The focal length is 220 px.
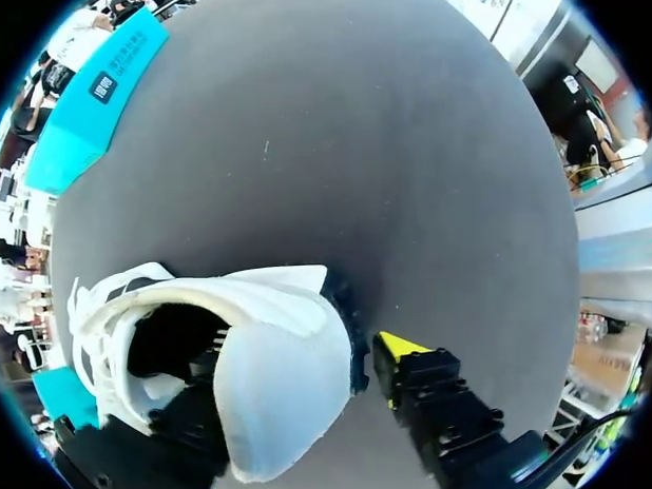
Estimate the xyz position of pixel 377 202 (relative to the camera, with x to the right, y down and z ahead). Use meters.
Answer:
(0.037, -0.030, 0.157)

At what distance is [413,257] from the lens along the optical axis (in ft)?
0.50

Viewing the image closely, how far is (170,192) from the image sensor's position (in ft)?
0.57

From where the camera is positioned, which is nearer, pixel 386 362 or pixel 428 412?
pixel 428 412

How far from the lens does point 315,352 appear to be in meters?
0.07

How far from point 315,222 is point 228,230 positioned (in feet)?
0.23

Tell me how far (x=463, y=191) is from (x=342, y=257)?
0.11 m

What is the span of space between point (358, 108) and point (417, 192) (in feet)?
0.30

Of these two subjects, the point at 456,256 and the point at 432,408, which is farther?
the point at 456,256

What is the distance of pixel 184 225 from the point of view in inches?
6.61

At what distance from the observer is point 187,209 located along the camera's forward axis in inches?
6.67

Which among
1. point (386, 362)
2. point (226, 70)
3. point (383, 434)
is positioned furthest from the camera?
point (226, 70)

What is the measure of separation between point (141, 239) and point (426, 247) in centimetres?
26.2

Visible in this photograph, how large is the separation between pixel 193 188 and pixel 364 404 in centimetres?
23.3

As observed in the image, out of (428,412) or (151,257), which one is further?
(151,257)

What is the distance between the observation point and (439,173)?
15.6cm

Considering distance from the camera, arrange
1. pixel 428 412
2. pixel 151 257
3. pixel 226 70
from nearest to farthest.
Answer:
pixel 428 412 → pixel 151 257 → pixel 226 70

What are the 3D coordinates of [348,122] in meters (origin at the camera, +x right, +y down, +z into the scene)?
(0.019, -0.102, 0.167)

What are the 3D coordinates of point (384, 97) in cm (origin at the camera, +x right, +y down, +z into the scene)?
(5.4, -13.5, 16.8)

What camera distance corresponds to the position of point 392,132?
163 millimetres

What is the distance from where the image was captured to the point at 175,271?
0.16 m

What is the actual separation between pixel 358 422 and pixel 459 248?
0.16m

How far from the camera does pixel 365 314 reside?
14.9 cm
